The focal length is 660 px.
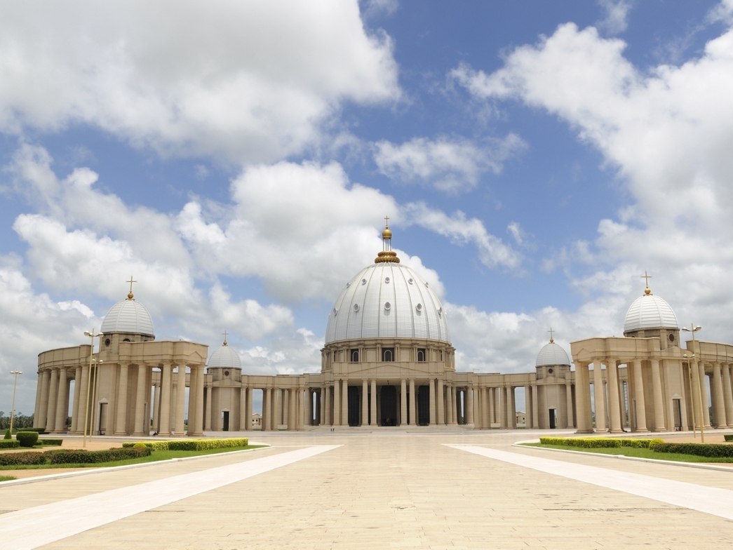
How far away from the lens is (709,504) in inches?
512

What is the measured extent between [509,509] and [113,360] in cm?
5549

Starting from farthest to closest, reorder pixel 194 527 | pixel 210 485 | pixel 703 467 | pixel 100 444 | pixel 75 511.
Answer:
1. pixel 100 444
2. pixel 703 467
3. pixel 210 485
4. pixel 75 511
5. pixel 194 527

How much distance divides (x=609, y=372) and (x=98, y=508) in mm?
52711

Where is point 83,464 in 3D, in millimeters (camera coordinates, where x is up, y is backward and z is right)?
(-6889, -24302, -10294)

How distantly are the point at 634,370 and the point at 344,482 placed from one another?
4807cm

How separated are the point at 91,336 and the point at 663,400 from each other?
165ft

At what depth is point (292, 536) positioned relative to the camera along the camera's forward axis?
32.6 ft

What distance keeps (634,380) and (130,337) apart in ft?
163

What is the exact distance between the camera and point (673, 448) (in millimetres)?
29653

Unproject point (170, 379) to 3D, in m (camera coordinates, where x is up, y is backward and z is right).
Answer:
(-9.43, -59.83, -17.65)

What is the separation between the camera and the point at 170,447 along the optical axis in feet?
116

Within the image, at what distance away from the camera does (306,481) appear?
60.3ft

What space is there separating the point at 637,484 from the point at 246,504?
10058 millimetres

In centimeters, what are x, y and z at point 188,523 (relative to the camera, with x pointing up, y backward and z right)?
(-420, -1123, -301)

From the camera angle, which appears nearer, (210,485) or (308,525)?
(308,525)

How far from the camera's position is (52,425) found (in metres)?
75.3

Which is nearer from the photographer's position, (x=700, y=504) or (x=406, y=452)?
(x=700, y=504)

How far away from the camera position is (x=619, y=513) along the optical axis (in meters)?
11.8

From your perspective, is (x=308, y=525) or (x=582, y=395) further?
(x=582, y=395)

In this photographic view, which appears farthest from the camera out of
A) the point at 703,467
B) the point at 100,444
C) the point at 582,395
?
the point at 582,395

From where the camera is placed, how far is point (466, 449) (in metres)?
35.8

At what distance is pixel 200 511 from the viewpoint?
12729 mm
